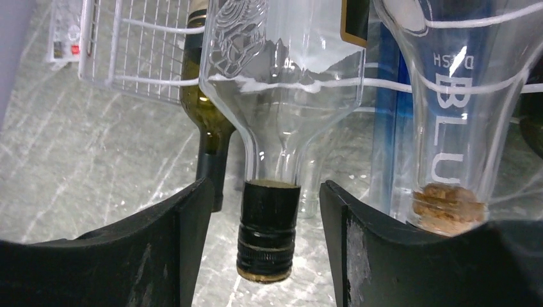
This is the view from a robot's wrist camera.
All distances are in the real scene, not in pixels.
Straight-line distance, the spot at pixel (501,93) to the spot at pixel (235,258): 27.8 cm.
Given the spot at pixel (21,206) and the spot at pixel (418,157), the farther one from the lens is the spot at pixel (21,206).
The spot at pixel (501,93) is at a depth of 11.6 cm.
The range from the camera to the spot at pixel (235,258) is 30.8 cm.
